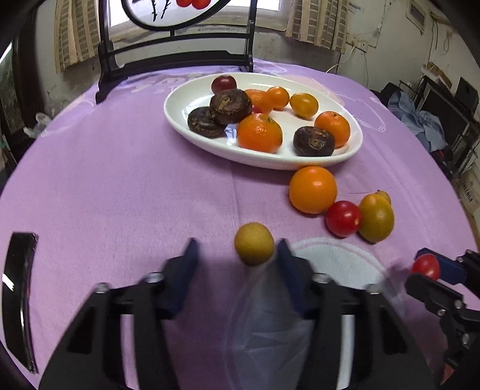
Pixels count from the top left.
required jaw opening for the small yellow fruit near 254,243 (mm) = 24
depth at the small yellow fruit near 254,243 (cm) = 11.0
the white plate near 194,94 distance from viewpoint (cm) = 23.8
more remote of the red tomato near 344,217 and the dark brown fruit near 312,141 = dark brown fruit
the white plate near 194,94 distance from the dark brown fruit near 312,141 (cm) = 18.7
